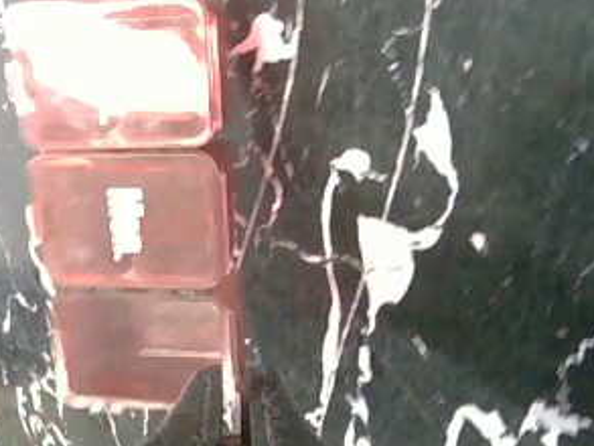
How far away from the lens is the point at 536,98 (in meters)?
0.12

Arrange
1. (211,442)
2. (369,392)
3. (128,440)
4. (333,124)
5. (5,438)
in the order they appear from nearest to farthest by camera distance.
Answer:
(211,442)
(333,124)
(369,392)
(128,440)
(5,438)

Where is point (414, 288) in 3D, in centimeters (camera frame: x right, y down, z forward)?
(2.2, 1.3, 15.3)

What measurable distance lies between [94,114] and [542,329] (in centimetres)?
9.0

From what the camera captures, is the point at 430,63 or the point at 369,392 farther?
the point at 369,392

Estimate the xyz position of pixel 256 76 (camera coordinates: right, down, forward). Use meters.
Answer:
(-0.008, -0.029, 0.163)

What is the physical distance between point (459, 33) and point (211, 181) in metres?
0.05

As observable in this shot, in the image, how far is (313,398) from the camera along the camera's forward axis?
0.624 feet

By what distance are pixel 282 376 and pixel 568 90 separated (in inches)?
4.18

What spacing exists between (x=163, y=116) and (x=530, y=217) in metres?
0.07

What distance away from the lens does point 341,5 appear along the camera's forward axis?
14.1 centimetres

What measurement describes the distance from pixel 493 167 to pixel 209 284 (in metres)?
0.06

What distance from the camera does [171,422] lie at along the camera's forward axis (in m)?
0.11

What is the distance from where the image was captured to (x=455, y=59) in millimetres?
128

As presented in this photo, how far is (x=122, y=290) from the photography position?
164 millimetres

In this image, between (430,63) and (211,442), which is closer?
(211,442)

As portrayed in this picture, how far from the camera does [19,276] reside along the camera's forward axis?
0.30 metres

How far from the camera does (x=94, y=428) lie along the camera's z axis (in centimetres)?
30.6

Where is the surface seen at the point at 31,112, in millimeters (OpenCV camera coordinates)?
(-52, -22, 155)

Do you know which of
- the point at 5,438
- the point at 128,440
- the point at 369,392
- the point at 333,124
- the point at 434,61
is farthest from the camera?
the point at 5,438

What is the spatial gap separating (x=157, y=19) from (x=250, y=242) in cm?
6.0

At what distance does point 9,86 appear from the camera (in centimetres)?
24.5

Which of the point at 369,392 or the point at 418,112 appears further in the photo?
the point at 369,392
